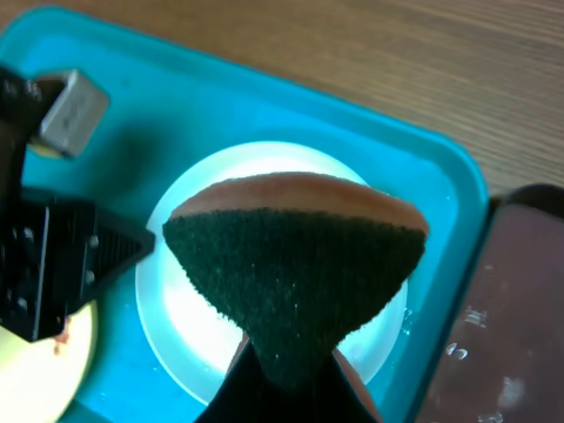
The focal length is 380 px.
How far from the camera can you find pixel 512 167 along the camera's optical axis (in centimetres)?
25.2

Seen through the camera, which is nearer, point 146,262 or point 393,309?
point 393,309

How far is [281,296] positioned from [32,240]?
15.8cm

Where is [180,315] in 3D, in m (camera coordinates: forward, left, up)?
(0.285, 0.075, -0.077)

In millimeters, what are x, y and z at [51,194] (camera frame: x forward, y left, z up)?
(181, 109, 8)

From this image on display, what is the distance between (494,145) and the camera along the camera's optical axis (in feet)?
0.836

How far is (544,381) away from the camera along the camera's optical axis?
0.772ft

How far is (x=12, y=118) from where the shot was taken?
182 millimetres

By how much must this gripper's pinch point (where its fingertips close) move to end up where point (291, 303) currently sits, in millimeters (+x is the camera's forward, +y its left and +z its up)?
(-24, -1, 17)

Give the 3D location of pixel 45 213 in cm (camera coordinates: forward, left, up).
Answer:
(17.4, 10.8, -0.1)

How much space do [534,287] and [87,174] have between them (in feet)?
1.117

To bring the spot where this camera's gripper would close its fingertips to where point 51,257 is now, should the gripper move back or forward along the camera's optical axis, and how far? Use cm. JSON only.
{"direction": "forward", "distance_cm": 8.4}

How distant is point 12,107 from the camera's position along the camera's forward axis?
0.596ft

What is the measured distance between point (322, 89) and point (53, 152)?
18.1cm

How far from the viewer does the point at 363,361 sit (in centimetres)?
25.1

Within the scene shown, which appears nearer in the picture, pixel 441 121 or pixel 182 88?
pixel 441 121

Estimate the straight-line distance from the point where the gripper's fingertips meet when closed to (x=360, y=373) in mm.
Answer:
180

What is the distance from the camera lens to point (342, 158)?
0.273 metres

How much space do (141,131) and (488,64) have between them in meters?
0.263

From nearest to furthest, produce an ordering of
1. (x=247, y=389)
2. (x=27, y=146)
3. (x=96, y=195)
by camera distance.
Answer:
(x=247, y=389) → (x=27, y=146) → (x=96, y=195)

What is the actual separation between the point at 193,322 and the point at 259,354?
8.84 inches

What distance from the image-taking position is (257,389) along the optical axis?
68mm

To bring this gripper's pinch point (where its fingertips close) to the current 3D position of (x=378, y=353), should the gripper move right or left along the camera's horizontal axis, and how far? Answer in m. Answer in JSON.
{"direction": "right", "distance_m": 0.063}

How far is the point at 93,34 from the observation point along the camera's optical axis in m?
0.326

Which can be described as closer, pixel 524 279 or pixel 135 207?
pixel 524 279

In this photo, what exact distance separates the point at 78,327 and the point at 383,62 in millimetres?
305

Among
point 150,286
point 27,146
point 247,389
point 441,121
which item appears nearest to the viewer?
point 247,389
